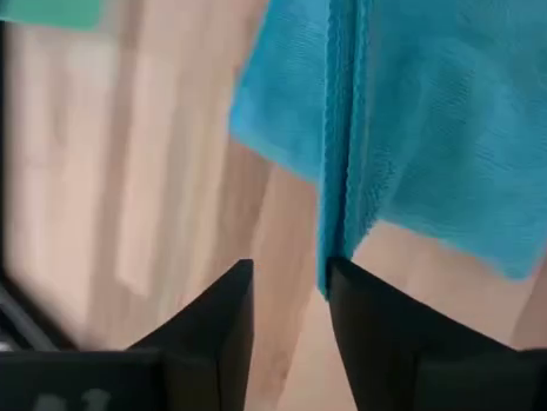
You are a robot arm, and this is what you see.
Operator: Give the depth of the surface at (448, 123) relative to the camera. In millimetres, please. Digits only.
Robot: 154
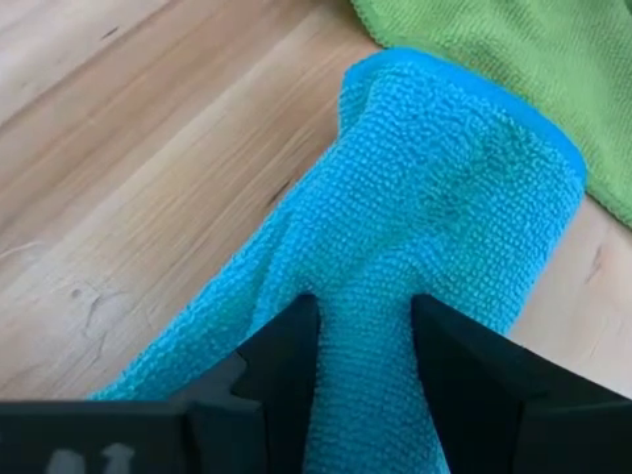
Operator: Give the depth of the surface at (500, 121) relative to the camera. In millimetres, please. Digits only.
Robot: 109
